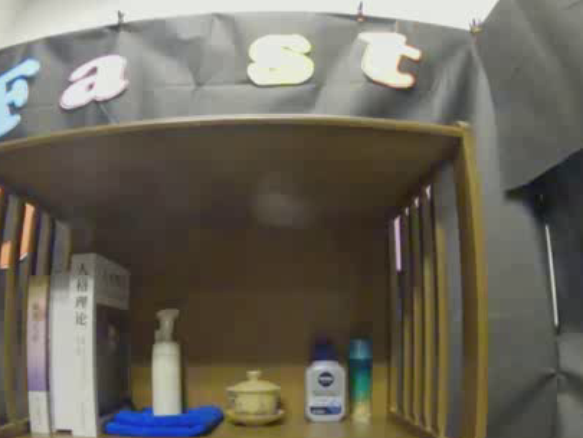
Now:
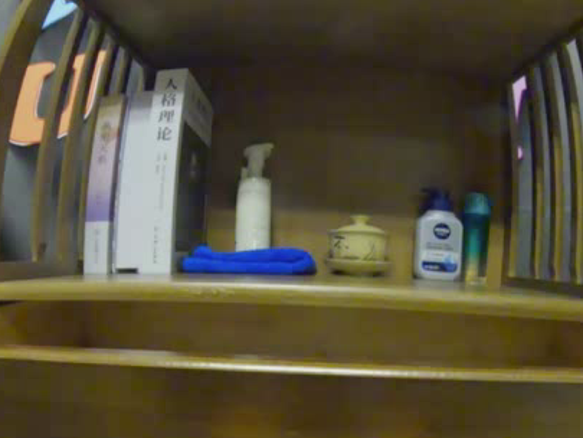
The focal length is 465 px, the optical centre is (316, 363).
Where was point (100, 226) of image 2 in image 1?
[39, 395]
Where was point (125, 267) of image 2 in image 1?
[63, 428]
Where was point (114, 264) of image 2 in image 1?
[54, 426]
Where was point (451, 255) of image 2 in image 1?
[335, 399]
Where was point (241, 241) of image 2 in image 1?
[156, 400]
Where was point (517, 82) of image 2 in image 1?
[395, 222]
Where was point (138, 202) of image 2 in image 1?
[66, 378]
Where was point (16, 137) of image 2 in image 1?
out of view
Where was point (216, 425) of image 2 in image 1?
out of view
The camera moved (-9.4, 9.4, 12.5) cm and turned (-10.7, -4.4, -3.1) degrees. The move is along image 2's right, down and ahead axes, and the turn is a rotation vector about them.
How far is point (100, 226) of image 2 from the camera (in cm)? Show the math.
In image 1: (39, 395)
Lens distortion: too large to triangulate
Depth ~ 43.9 cm
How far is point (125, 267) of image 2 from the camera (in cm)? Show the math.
In image 1: (63, 428)
Lens distortion: too large to triangulate
Depth ~ 45.3 cm
